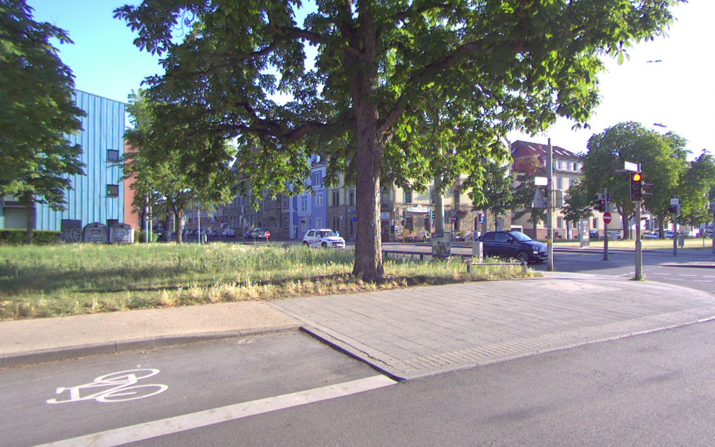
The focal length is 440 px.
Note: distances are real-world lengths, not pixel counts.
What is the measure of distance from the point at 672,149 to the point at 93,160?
245 feet

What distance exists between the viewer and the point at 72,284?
8.23m

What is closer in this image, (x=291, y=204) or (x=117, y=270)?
(x=117, y=270)

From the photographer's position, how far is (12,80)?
23.6ft

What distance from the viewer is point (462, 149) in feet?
44.1

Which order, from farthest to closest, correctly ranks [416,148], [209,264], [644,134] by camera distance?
[644,134] > [416,148] > [209,264]

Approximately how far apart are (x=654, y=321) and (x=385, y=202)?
50.8 m

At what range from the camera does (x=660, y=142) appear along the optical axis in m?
58.7

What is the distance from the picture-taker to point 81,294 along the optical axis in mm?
7310

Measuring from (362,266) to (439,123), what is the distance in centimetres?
590

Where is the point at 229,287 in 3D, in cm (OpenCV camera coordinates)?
(-240, 114, 809)

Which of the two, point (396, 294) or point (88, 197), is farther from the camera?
point (88, 197)

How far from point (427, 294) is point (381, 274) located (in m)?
1.75

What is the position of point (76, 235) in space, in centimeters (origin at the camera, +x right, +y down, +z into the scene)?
(-1852, 76, 2838)

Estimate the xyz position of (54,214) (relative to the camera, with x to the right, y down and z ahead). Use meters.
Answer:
(-27.38, -0.76, 38.72)

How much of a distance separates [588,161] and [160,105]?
63711 mm

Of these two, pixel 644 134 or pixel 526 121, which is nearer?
pixel 526 121

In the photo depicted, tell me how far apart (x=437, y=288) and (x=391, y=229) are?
4893 cm

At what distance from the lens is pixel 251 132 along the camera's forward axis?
554 inches

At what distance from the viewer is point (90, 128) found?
133 ft

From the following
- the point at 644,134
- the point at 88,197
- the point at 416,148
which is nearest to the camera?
the point at 416,148

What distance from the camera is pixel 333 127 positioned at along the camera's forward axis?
10.4 m

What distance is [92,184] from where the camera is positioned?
40471mm
